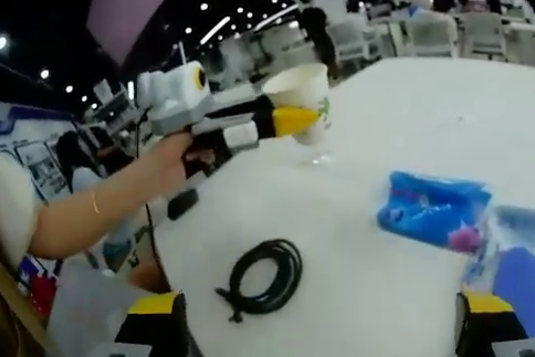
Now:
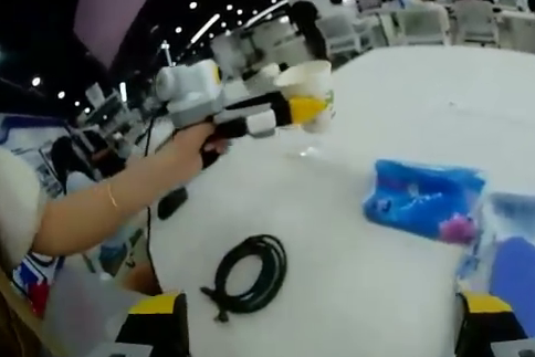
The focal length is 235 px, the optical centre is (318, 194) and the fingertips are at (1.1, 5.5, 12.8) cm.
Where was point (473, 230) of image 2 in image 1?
[479, 240]
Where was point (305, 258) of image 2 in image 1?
[320, 263]
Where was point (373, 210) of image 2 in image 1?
[386, 219]
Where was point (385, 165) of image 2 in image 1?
[398, 177]
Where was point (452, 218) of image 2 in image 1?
[460, 228]
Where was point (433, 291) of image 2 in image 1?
[441, 297]
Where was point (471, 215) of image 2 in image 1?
[478, 226]
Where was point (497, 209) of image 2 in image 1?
[502, 221]
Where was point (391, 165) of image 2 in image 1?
[405, 177]
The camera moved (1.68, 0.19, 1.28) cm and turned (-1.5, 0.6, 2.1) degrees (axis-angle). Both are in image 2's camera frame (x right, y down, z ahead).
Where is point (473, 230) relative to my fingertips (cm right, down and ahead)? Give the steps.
Match in image 1: (479, 240)
Lens distortion: too large to triangulate
Depth by eye ≈ 19.2 cm
Right of the camera ≈ 15.2 cm
Down from the camera ≈ 3.5 cm
From the fingertips = (right, down, depth) - fingertips = (15.2, 3.5, 19.2) - (1.1, 5.5, 12.8) = (14.1, -2.0, 6.4) cm
If I closed now, would that point be between the fingertips? no
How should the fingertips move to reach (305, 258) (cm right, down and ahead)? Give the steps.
Match in image 1: (320, 263)
Lens distortion: small
Without the rotation = (320, 263) rotated by (1.5, -0.6, -2.1) degrees = (320, 256)
Parallax in x = 320 - 305 = 15 px
Pixels from centre = 320 - 318 = 2 px
Depth = (focal length × move right - pixels from centre × move ahead) / parallax = (235 × 1.68 - 2 × 1.28) / 15 = (394.8 - 2.56) / 15 = 392.24 / 15 = 26.1 cm
Right of the camera ≈ -1.5 cm
Down from the camera ≈ 7.3 cm
From the fingertips = (right, down, depth) - fingertips = (-1.5, 7.3, 26.1) - (1.1, 5.5, 12.8) = (-2.6, 1.8, 13.3) cm
If I closed now, would that point be between the fingertips? no
